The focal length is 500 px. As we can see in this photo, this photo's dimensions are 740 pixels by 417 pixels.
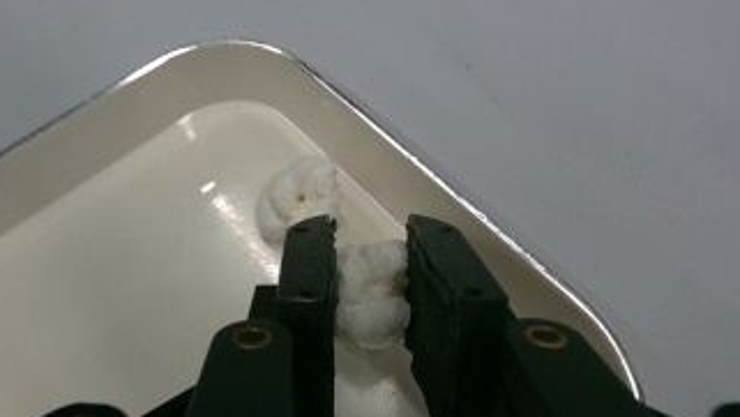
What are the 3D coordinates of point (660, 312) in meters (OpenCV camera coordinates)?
(0.067, 0.024, 0.121)

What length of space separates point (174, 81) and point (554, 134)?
0.361ft

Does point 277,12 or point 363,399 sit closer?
point 363,399

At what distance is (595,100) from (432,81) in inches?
1.88

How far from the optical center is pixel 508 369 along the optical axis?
6.5 cm

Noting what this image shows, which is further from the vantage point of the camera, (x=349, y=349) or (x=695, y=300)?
(x=695, y=300)

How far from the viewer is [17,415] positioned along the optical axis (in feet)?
0.347

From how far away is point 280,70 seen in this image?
0.458 ft

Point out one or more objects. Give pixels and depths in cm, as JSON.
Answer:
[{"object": "tray", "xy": [220, 58], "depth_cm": 14.3}]

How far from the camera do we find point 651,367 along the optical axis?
0.115m

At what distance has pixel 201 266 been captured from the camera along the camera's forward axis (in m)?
0.124

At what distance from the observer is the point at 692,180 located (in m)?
0.139

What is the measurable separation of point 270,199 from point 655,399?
9.5cm

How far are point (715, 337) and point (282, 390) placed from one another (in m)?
0.109

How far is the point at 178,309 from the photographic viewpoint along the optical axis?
0.118 metres

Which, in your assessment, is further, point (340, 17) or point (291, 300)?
point (340, 17)

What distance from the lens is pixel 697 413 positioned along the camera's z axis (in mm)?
110

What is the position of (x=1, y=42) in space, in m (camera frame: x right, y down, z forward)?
(-0.134, -0.060, 0.171)
